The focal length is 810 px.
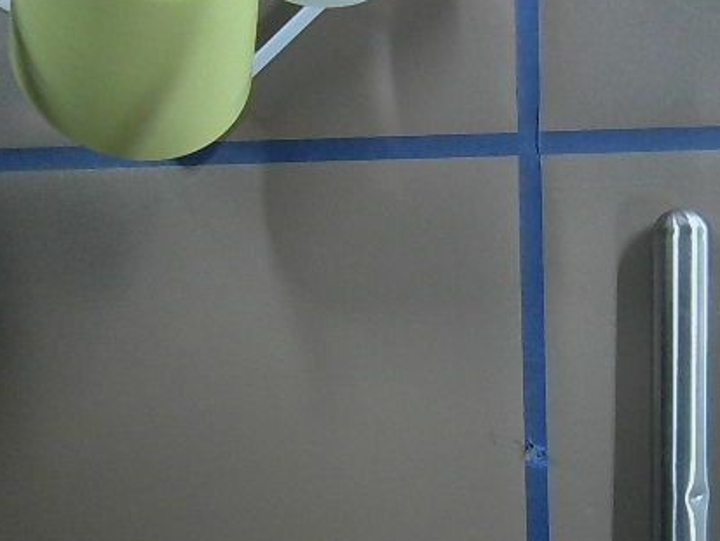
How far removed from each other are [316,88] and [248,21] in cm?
11.5

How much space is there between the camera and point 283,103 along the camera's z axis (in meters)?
0.354

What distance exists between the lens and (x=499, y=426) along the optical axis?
343 mm

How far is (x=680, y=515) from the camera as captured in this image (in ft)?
1.046

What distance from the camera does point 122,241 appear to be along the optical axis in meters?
0.361

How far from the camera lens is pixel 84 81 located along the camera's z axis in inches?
9.29

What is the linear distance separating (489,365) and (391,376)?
0.042 meters

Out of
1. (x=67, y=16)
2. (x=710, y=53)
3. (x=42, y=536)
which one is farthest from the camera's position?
(x=42, y=536)

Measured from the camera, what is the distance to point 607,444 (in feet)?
1.110

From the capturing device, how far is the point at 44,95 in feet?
0.833

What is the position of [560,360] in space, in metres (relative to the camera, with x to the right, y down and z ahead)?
(0.086, 0.038, 0.341)

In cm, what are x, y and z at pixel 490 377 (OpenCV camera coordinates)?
(5.6, 4.6, 34.4)

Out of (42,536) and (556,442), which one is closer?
(556,442)

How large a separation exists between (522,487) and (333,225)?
13.9cm

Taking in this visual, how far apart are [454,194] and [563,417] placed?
10.7 cm

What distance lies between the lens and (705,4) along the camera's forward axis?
336mm

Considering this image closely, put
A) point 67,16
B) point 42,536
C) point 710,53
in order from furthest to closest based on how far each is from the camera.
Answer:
point 42,536, point 710,53, point 67,16

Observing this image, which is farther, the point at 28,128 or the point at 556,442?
the point at 28,128

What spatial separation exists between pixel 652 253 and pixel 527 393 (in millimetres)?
79

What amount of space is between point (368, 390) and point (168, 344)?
3.49 inches

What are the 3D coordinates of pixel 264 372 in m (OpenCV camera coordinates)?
(-0.041, 0.044, 0.354)

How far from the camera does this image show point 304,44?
353mm

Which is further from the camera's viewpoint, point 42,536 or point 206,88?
point 42,536
